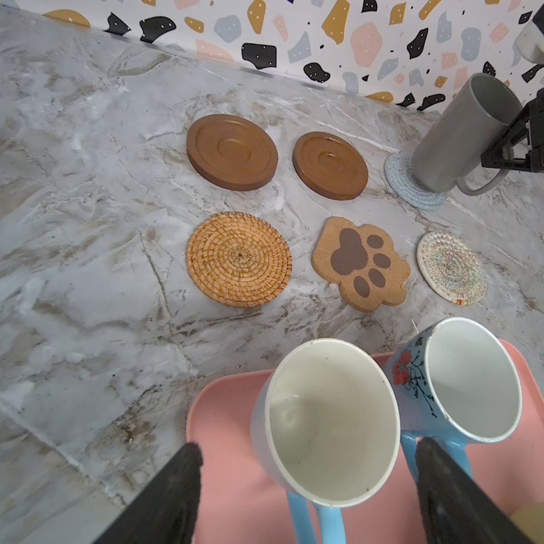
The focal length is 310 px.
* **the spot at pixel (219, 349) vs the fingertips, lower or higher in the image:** Higher
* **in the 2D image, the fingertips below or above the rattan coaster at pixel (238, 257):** Below
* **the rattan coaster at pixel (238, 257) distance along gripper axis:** 0.226 m
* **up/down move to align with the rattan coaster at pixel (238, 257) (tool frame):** Down: 0.031 m
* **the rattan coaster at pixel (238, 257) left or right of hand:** Left
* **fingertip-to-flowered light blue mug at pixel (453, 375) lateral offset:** Right: 0.124 m
